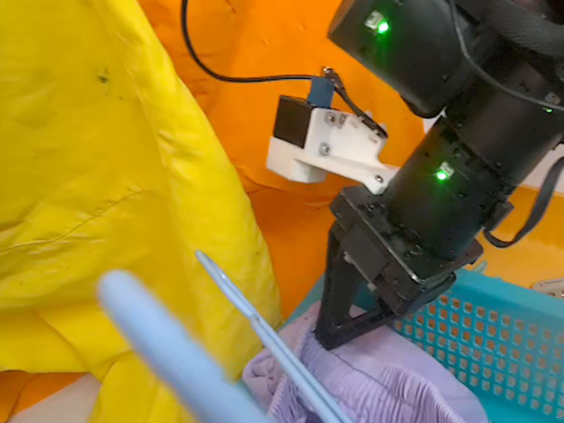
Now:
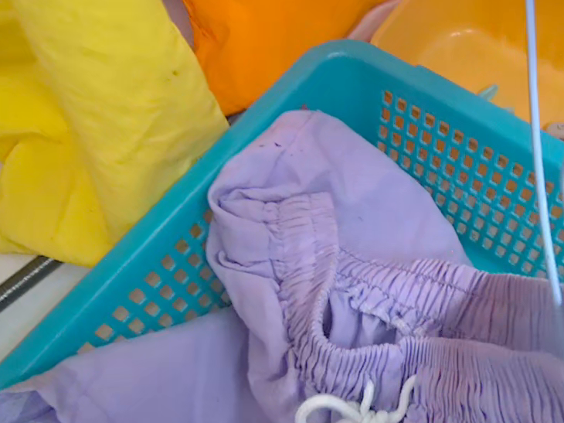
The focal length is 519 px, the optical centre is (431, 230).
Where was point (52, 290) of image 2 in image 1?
out of view
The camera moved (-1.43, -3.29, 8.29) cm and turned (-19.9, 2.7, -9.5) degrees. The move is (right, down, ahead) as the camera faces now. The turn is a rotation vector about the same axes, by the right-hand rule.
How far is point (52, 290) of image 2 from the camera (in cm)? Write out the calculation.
Match in image 1: out of view, so can't triangulate
Depth by eye: about 34.8 cm
